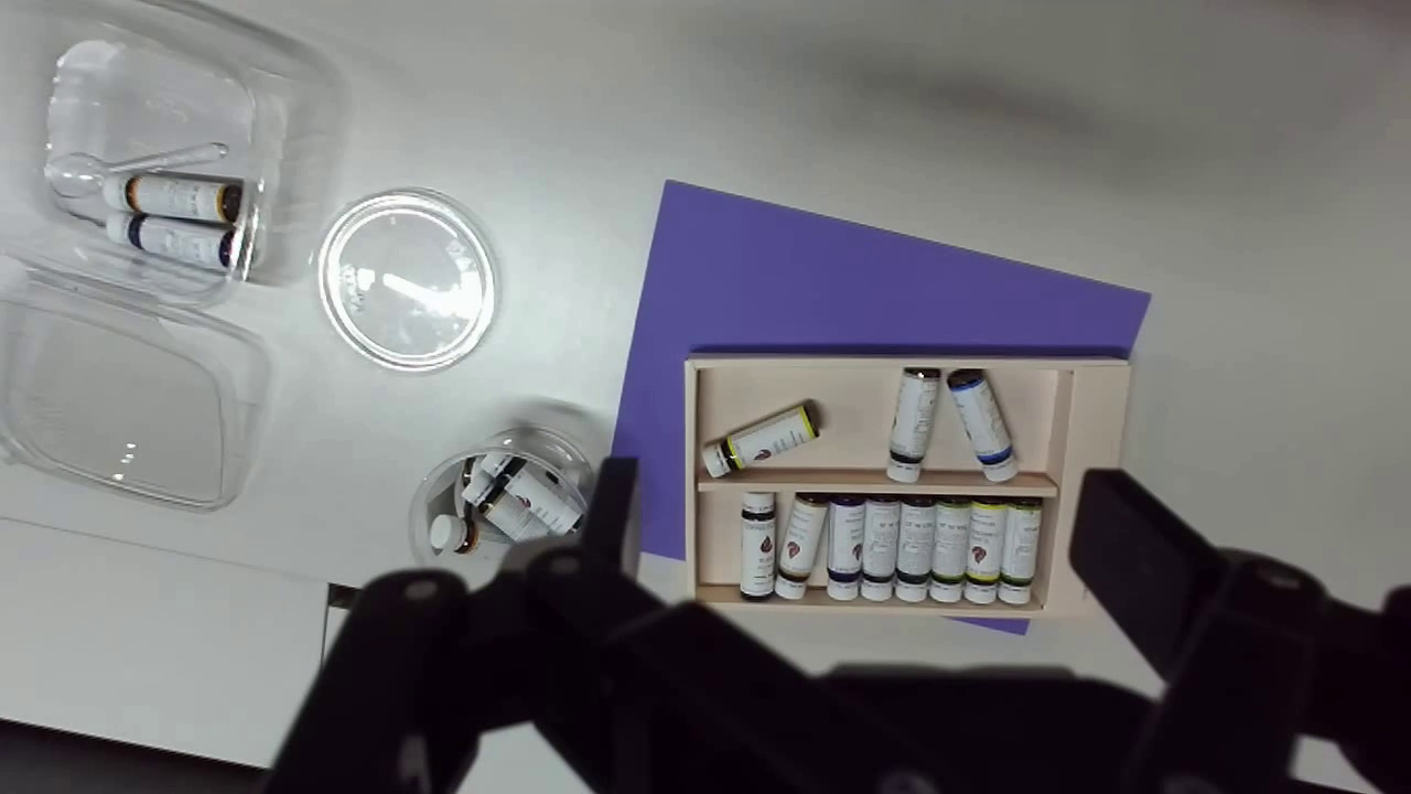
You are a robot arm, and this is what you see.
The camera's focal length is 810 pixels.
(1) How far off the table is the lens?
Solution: 54.0 cm.
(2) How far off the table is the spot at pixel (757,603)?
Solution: 2.6 cm.
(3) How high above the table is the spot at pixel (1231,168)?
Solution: 0.0 cm.
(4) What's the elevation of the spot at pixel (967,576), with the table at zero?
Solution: 1.8 cm.
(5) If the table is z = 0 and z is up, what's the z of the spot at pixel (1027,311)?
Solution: 0.0 cm.
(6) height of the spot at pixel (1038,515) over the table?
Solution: 2.4 cm.
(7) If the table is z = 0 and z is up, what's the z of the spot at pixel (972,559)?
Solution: 2.2 cm.
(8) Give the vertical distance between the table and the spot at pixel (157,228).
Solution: 1.5 cm.
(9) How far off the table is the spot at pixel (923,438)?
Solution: 2.3 cm.
